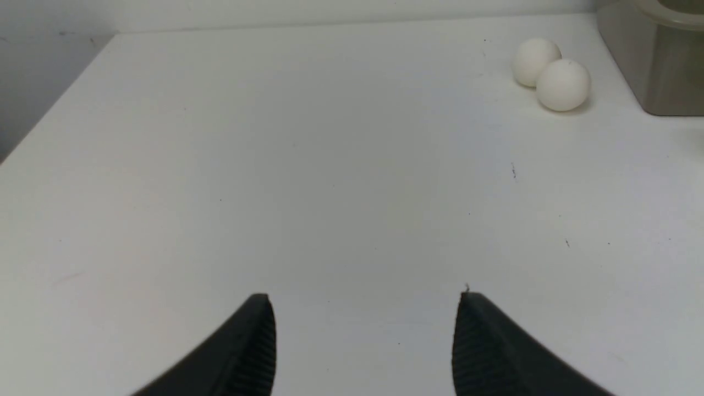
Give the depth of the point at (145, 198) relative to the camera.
35.6 cm.
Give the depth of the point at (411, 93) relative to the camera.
43.6 cm.
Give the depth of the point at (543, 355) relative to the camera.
8.7 cm.
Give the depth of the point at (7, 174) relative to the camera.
38.6 cm.
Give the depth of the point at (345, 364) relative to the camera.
25.3 cm.
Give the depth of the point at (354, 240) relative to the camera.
31.5 cm.
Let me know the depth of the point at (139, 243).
32.4 cm.
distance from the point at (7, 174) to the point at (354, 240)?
28.2 cm.
